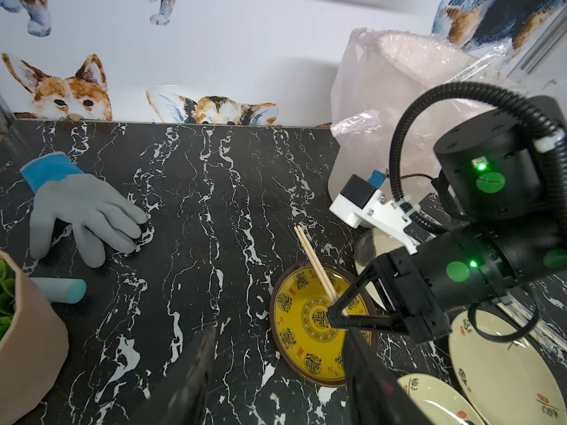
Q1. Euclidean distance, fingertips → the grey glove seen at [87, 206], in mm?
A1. 375

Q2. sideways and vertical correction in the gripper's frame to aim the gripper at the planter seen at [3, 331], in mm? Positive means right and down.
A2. (-210, 76)

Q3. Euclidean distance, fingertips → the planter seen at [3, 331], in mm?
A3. 232

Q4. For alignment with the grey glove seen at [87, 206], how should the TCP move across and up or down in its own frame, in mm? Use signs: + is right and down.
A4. (-274, 71)

